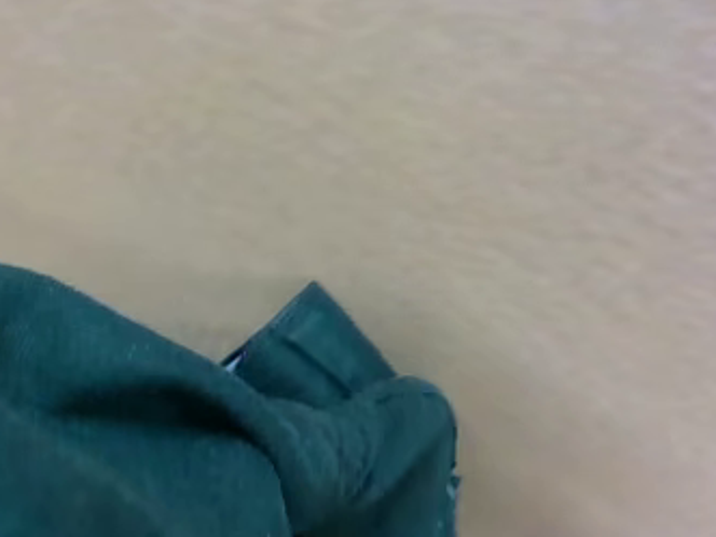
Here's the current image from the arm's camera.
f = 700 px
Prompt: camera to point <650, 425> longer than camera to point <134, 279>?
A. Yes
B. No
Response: B.

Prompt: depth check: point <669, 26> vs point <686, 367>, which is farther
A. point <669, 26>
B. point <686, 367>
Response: B.

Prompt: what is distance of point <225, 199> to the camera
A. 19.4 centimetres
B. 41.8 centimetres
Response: A.

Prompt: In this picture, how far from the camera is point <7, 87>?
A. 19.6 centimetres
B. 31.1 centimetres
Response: A.

